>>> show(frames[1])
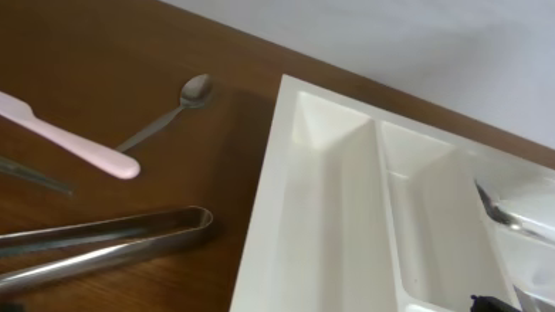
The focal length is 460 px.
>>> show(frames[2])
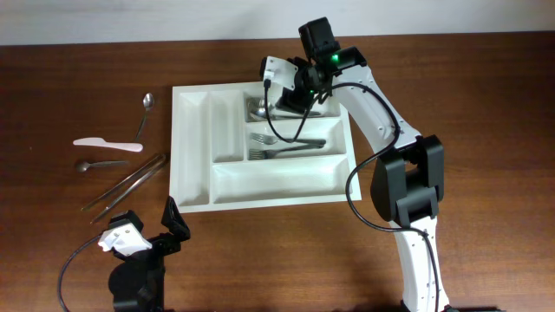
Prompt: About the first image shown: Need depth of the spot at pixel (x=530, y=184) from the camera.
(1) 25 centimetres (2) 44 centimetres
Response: 2

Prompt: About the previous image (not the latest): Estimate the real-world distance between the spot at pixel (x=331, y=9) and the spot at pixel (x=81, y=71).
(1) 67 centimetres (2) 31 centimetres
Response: 2

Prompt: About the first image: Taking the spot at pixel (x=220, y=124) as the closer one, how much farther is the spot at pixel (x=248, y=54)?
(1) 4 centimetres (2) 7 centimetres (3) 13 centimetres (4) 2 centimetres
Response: 3

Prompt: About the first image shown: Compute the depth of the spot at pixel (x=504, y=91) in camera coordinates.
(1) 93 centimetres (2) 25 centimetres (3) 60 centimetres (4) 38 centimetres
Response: 3

